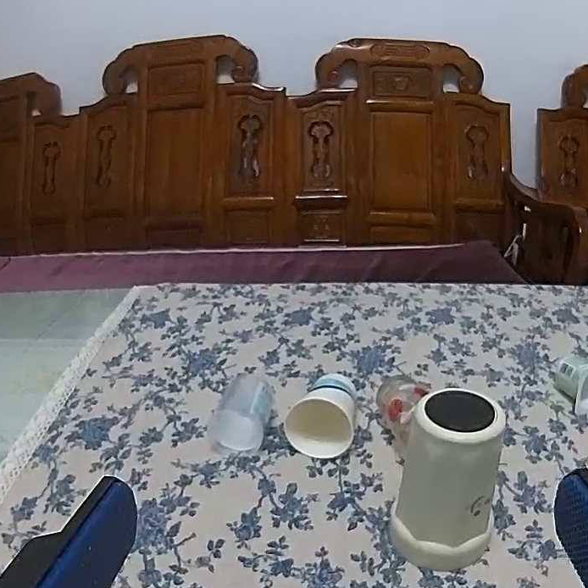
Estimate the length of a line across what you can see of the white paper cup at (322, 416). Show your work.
True size ~ 7.1 cm
Edges: (285, 416), (355, 416)
Apparent size = 355 - 285 = 70 px
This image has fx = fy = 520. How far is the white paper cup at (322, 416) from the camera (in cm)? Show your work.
Distance = focal length * true size / apparent size = 520 * 7.1 / 70 = 52.7 cm
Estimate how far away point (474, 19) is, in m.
1.421
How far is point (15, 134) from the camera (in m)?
1.472
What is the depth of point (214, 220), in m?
1.564
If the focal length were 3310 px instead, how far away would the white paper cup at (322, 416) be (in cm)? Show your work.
Distance = focal length * true size / apparent size = 3310 * 7.1 / 70 = 335.7 cm
